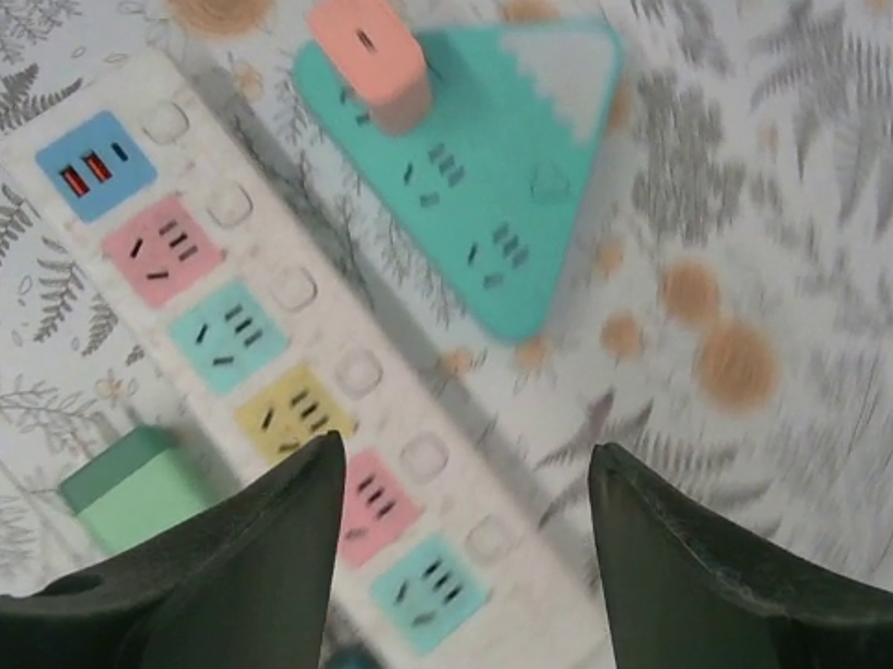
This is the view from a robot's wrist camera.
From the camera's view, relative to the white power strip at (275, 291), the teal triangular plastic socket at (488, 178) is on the right.
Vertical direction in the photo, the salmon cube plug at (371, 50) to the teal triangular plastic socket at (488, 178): down.
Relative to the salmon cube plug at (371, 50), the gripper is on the right.
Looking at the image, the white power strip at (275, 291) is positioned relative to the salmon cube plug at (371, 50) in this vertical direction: down.
